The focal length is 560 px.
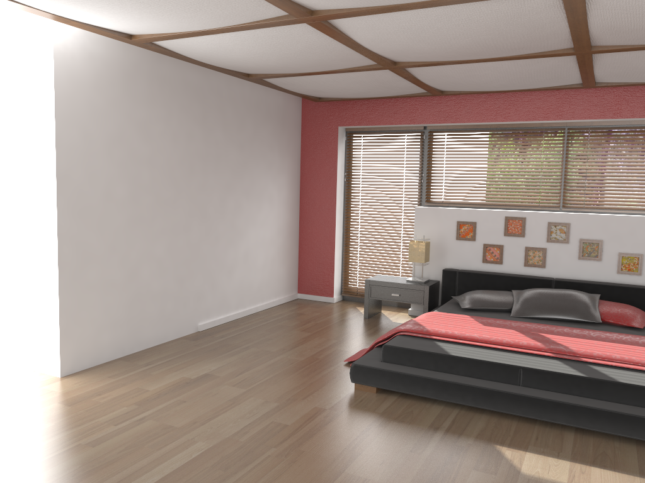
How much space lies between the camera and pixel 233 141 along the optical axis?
5.58 m

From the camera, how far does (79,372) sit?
4.07 metres

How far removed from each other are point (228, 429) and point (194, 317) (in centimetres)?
217

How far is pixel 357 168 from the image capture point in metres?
6.73

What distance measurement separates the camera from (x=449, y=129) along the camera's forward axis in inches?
243

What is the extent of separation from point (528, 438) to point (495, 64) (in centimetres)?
270

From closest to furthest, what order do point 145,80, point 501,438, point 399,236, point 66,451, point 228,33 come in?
point 66,451 < point 501,438 < point 228,33 < point 145,80 < point 399,236

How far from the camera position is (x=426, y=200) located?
20.8 feet

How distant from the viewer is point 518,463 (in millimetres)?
2880

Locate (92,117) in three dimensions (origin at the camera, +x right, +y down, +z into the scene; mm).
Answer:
(-1667, -903, 4056)

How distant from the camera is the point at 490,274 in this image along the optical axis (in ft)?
18.4

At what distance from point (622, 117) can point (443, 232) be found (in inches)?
78.7

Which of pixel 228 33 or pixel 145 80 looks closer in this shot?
pixel 228 33

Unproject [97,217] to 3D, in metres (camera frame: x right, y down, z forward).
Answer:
(-1.67, -0.18, 4.15)

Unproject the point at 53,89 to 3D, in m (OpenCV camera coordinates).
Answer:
(-1.81, -1.03, 3.76)

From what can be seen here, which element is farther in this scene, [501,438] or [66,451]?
[501,438]

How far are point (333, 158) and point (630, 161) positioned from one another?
3093 millimetres

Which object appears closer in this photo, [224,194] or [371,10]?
[371,10]

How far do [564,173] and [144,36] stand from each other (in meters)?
4.18

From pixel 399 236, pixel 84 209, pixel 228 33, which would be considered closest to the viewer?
pixel 228 33

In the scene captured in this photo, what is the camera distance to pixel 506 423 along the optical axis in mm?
3373

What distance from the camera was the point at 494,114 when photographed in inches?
226

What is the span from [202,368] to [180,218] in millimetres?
1426
